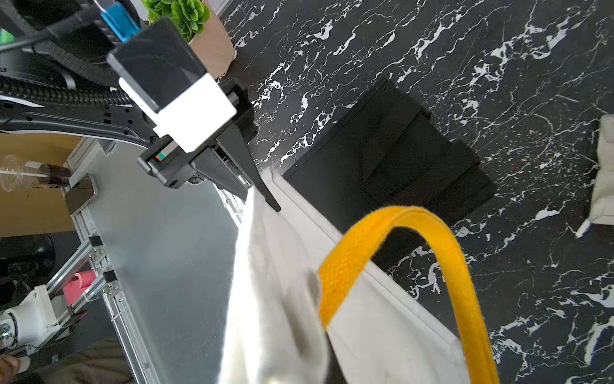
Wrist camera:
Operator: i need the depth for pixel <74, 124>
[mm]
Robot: 313 mm
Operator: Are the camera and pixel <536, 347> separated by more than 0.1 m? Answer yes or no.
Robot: yes
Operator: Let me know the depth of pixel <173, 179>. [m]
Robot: 0.166 m
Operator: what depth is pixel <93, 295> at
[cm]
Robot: 62.0 cm
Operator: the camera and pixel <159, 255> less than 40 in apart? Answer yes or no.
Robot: yes
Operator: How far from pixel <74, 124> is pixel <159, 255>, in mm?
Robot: 357 mm
